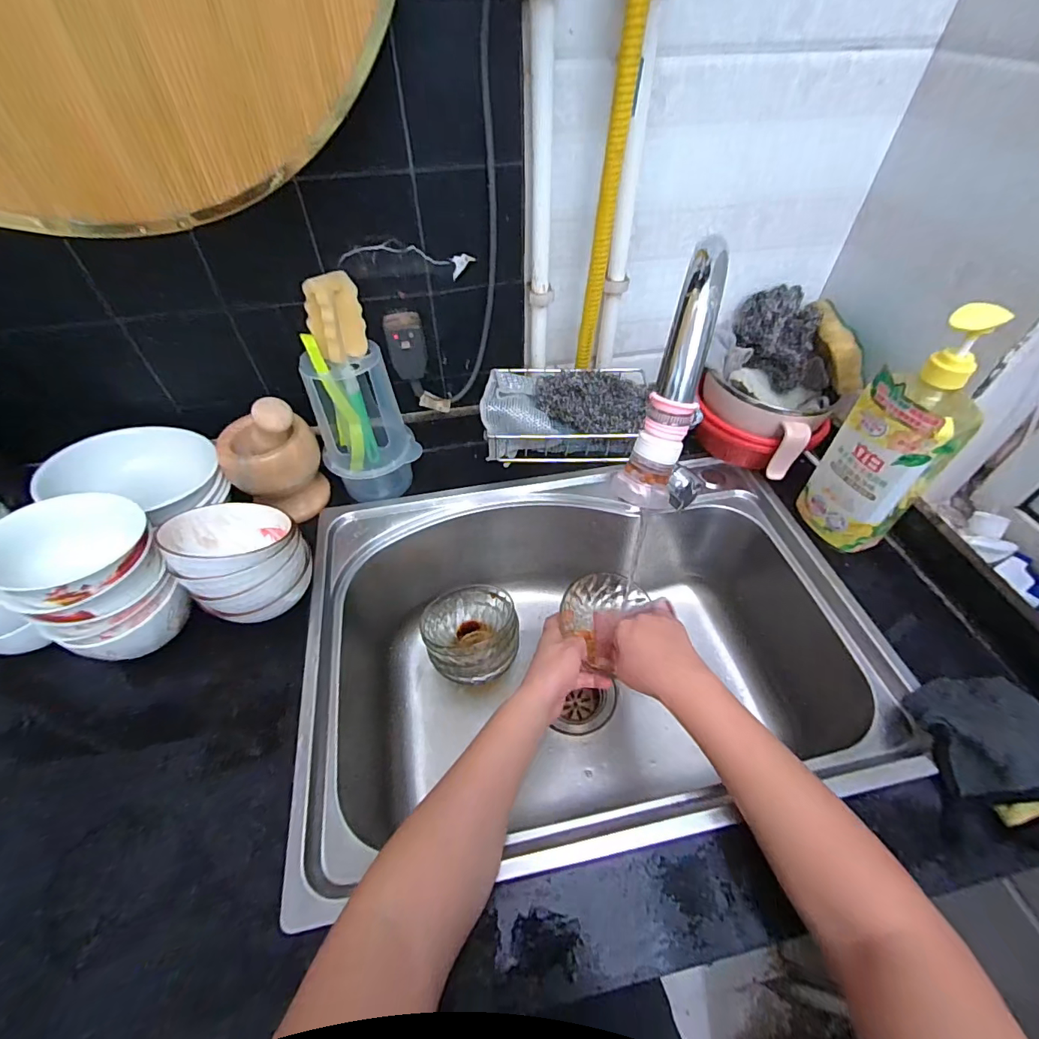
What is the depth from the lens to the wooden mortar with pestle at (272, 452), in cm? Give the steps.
Edge pixels: (234, 421), (323, 510)
Actual size parallel to the image plane ≈ 15.0 cm
Apparent size = √((323 − 234)² + (510 − 421)²) = 126 px
Focal length ≈ 480 px
Distance = focal length × actual size / apparent size = 480 × 15.0 / 126 = 57.1 cm
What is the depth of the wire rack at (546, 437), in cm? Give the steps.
Edge pixels: (482, 423), (639, 423)
Actual size parallel to the image plane ≈ 16.7 cm
Apparent size = 639 − 482 = 157 px
Distance = focal length × actual size / apparent size = 480 × 16.7 / 157 = 51.1 cm
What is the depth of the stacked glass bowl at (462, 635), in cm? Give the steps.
Edge pixels: (420, 635), (519, 635)
Actual size parallel to the image plane ≈ 12.9 cm
Apparent size = 519 − 420 = 99 px
Distance = focal length × actual size / apparent size = 480 × 12.9 / 99 = 62.5 cm
